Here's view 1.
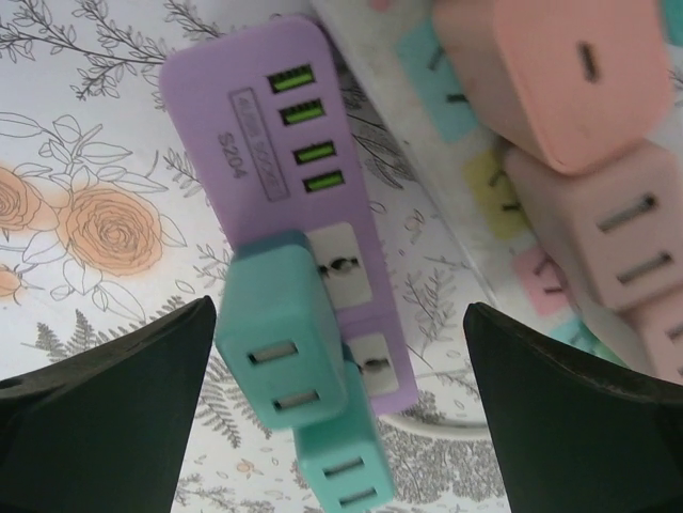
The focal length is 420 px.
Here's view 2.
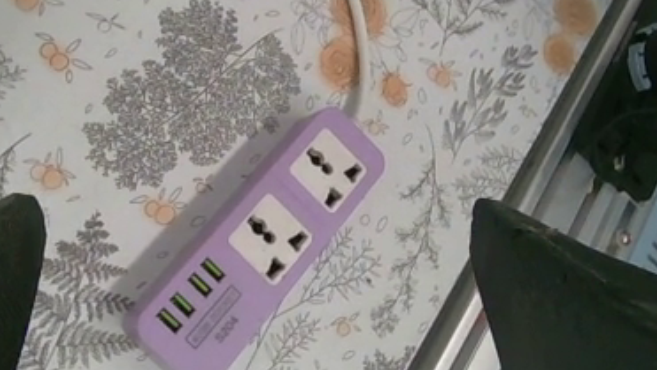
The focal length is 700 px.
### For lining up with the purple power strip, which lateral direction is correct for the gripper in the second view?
left

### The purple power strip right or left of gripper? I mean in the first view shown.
left

